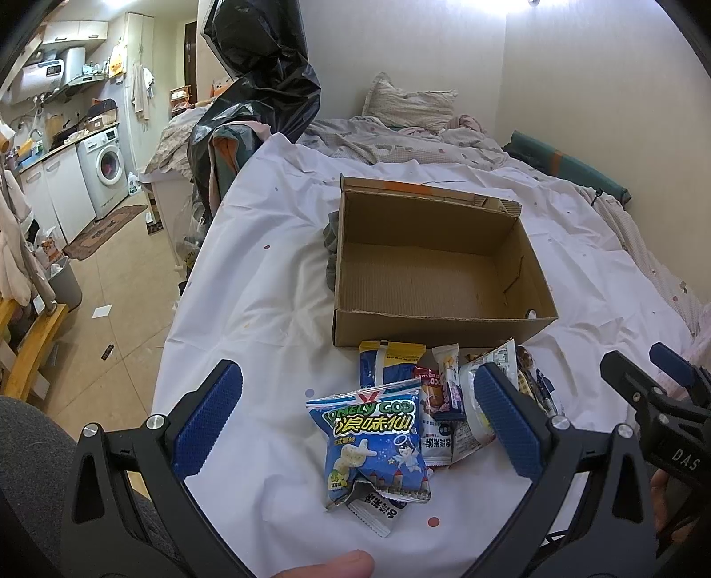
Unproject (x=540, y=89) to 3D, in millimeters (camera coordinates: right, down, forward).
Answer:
(1124, -1199, 1067)

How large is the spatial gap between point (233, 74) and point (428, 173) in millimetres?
951

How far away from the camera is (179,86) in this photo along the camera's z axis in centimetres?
227.5

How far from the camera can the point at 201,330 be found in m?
0.332

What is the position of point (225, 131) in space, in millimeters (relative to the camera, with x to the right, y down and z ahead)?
(-283, -328, 471)

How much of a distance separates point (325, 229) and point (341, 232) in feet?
0.721

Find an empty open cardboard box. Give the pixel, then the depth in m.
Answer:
(438, 280), 0.412 m

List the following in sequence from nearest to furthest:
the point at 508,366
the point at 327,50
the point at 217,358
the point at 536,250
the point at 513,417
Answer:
the point at 513,417 → the point at 508,366 → the point at 217,358 → the point at 536,250 → the point at 327,50

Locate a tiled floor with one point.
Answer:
[116,289]

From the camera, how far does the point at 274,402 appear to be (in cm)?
26.5

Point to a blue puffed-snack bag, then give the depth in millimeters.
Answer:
(376,440), 186 millimeters

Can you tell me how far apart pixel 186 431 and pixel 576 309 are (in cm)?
56.6

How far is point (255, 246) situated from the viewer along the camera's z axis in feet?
1.516

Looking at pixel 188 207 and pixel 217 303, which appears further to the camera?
pixel 188 207

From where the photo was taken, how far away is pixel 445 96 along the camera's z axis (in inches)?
54.51

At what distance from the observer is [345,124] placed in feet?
4.255

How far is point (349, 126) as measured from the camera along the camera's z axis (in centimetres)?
129.2

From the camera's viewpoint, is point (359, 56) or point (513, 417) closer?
point (513, 417)

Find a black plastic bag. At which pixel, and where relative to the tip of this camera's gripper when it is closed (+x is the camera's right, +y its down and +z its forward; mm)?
(262,76), offset (-359, -829, 643)

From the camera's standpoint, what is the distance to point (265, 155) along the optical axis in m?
0.572

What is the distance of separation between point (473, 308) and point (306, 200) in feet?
1.412
